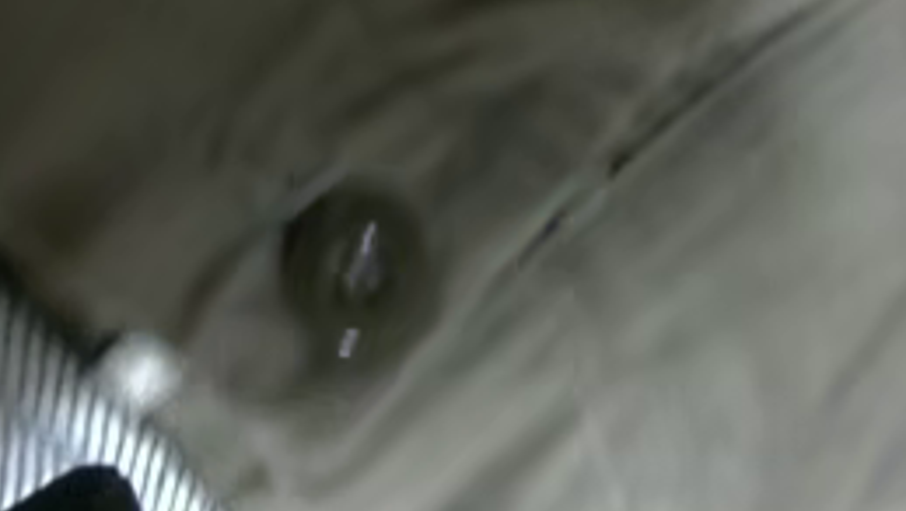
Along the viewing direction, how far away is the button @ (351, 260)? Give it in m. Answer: 0.126
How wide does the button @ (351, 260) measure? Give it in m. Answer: 0.016
